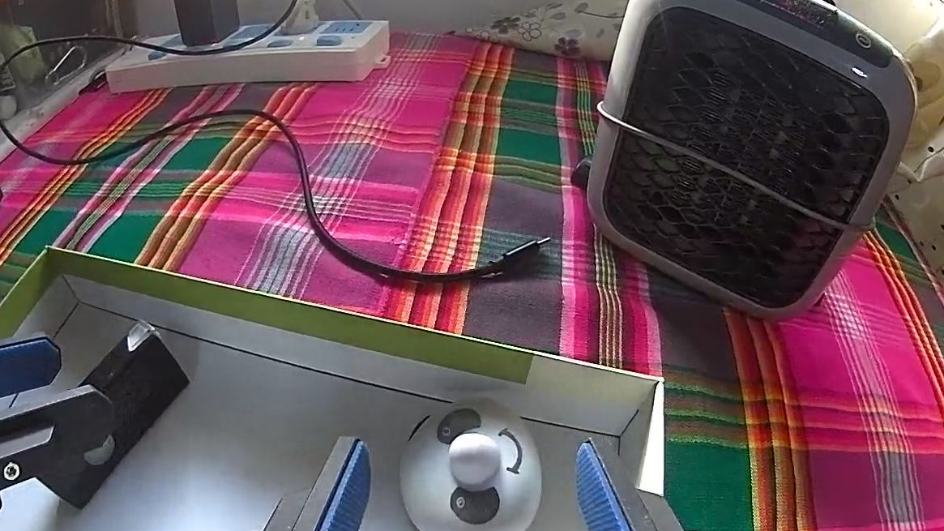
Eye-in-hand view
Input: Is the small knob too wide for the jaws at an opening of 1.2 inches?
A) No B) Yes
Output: A) No
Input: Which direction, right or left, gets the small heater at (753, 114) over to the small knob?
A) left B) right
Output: A) left
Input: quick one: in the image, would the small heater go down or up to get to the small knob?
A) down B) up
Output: A) down
